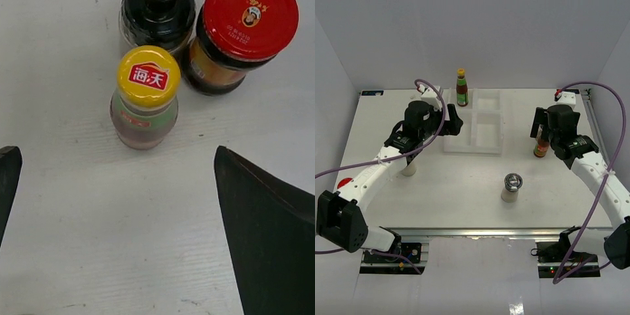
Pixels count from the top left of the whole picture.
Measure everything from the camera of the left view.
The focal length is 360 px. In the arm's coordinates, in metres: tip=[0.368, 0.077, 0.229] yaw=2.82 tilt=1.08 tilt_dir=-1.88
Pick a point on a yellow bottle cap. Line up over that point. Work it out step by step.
Yellow bottle cap: at (149, 76)
Where the gripper would land: (130, 174)
Offset right in the picture ≈ 0.015 m
Offset up in the picture ≈ 0.042 m
Picture right, in the arm's axes = (cos(yaw), sin(yaw)) = (cos(2.82), sin(2.82)) = (-0.949, 0.316)
Picture up, in the arm's axes = (-sin(yaw), cos(yaw)) = (-0.316, -0.949)
Move = offset right × picture right + offset up × picture up = 0.015 × (-0.949, 0.316) + 0.042 × (-0.316, -0.949) = (-0.028, -0.035) m
Goal = tip + move = (0.368, 0.077) + (-0.028, -0.035) = (0.340, 0.042) m
Length of the move = √((-0.028)² + (-0.035)²) = 0.045 m
Lined up before moving (within 0.02 m)? 0.045 ≥ 0.02, so no
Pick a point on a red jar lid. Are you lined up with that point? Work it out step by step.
Red jar lid: at (250, 1)
Where the gripper would land: (130, 174)
Offset right in the picture ≈ 0.086 m
Offset up in the picture ≈ 0.114 m
Picture right, in the arm's axes = (cos(yaw), sin(yaw)) = (cos(2.82), sin(2.82)) = (-0.949, 0.316)
Picture up, in the arm's axes = (-sin(yaw), cos(yaw)) = (-0.316, -0.949)
Move = offset right × picture right + offset up × picture up = 0.086 × (-0.949, 0.316) + 0.114 × (-0.316, -0.949) = (-0.118, -0.081) m
Goal = tip + move = (0.368, 0.077) + (-0.118, -0.081) = (0.250, -0.004) m
Length of the move = √((-0.118)² + (-0.081)²) = 0.143 m
Lined up (within 0.02 m)? 0.143 ≥ 0.02, so no
